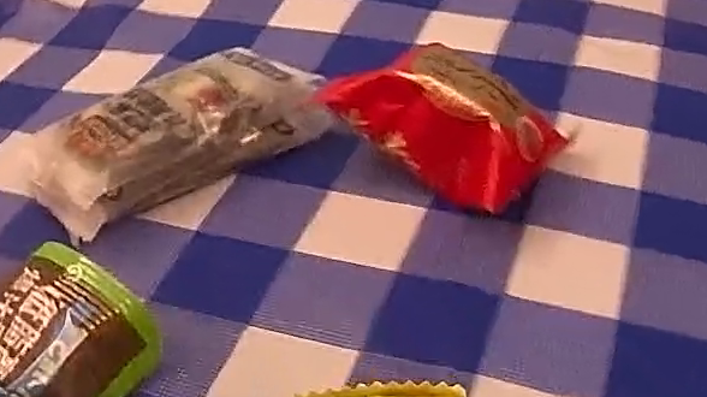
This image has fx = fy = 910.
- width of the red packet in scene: 1.4 inches
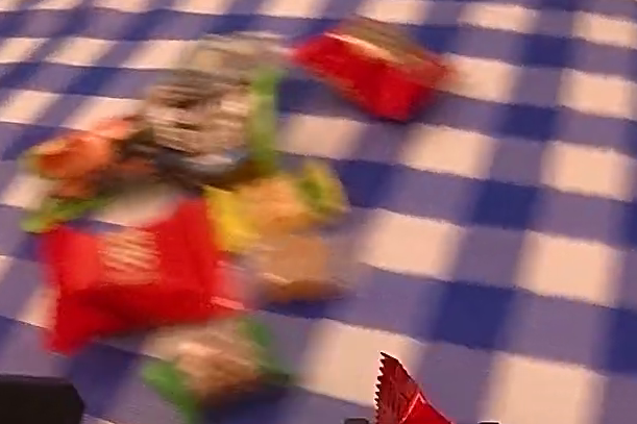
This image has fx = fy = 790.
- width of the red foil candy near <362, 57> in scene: 2.0 inches
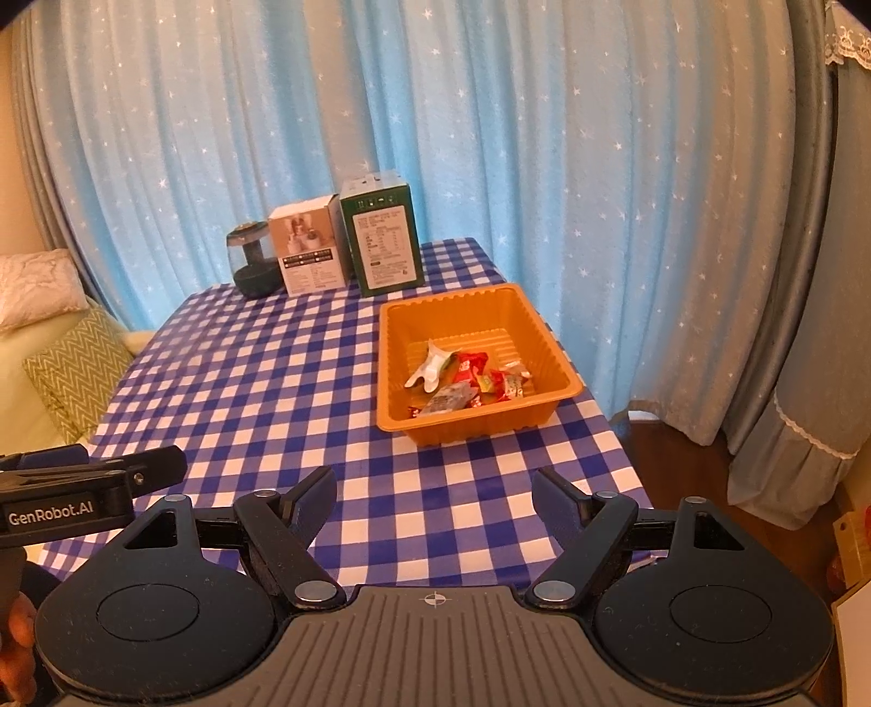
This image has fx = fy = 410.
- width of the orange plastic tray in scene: 8.5 inches
